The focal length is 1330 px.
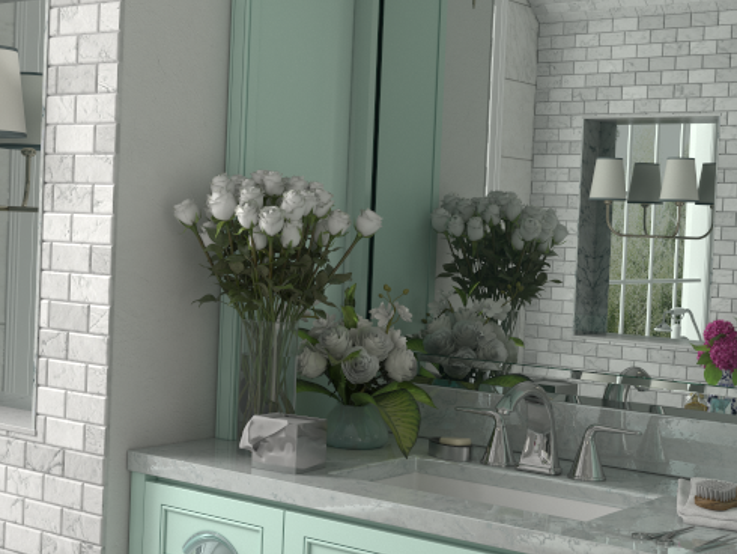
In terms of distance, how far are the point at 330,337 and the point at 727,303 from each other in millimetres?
886

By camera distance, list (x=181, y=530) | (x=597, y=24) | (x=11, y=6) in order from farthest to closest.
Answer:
(x=11, y=6)
(x=597, y=24)
(x=181, y=530)

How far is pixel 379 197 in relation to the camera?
3459 millimetres

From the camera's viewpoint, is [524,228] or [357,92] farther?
[357,92]

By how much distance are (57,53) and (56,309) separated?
584mm

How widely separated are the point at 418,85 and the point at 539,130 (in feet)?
1.20

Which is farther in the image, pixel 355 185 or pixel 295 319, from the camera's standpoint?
pixel 355 185

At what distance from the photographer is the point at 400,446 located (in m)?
3.00

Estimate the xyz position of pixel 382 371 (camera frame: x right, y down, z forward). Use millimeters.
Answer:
(33, 228, 3236)

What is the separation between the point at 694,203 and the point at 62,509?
1.57 metres

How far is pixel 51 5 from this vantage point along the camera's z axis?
119 inches

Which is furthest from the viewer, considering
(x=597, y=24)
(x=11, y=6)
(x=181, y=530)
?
(x=11, y=6)

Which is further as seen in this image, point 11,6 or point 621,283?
point 11,6

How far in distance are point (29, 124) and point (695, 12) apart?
5.35 ft

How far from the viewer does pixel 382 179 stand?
136 inches

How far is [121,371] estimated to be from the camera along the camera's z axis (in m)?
2.95

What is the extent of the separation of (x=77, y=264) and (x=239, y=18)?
707 millimetres

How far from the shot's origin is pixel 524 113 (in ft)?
10.5

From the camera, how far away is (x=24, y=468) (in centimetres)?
309

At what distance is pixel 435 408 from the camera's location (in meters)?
3.35

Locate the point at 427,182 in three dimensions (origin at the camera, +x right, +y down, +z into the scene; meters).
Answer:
(0.15, -0.24, 3.37)

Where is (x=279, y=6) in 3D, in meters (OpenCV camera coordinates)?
(-0.22, -0.66, 3.24)

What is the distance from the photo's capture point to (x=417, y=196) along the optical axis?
3392mm
